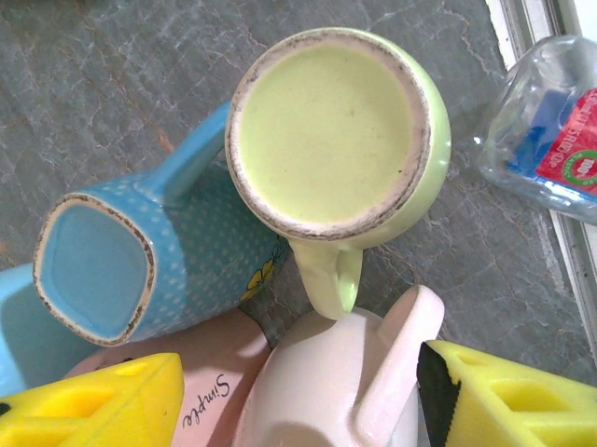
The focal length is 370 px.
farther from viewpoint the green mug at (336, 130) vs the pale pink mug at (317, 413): the pale pink mug
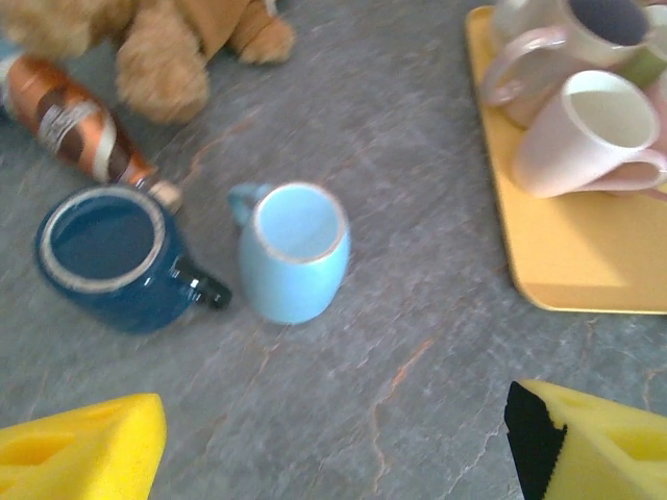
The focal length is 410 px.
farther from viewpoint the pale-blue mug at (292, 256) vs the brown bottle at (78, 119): the brown bottle
